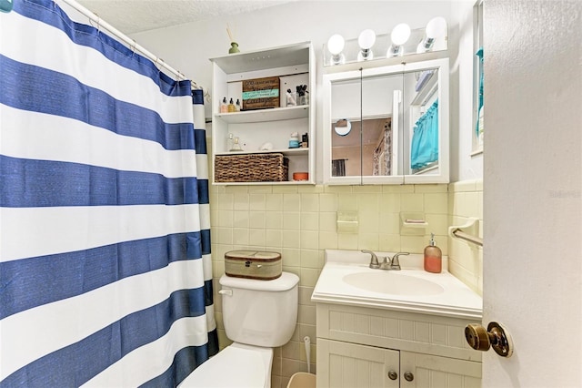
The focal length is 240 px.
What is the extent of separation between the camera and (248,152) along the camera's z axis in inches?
53.6

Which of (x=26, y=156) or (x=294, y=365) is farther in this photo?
(x=294, y=365)

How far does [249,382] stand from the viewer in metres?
1.04

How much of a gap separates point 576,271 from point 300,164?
1206mm

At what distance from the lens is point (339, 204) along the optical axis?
1.37 meters

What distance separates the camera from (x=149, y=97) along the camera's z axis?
3.89 feet

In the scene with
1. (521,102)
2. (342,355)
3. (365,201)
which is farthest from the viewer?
(365,201)

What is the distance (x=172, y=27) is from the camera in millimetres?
1637

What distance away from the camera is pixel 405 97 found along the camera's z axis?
125 cm

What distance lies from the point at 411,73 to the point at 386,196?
2.06 ft

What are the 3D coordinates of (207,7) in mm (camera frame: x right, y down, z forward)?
(-504, -1127, 1481)

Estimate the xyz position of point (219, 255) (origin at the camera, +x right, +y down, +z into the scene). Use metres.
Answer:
(-0.45, 0.39, 1.55)

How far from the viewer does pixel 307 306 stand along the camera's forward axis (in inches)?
54.9

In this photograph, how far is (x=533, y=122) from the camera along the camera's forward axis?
376 mm

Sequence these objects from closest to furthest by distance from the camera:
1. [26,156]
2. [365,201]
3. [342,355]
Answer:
[26,156], [342,355], [365,201]

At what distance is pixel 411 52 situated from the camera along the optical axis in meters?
1.22

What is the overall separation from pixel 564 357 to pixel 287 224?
1.19 m

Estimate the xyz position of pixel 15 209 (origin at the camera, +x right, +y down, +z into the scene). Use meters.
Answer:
(-0.82, 0.05, 0.72)

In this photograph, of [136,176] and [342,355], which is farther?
[136,176]

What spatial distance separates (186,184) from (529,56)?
1.38m

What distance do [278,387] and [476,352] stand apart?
1.10 metres

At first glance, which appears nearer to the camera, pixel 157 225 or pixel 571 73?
pixel 571 73

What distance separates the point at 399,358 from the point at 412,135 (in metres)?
0.99
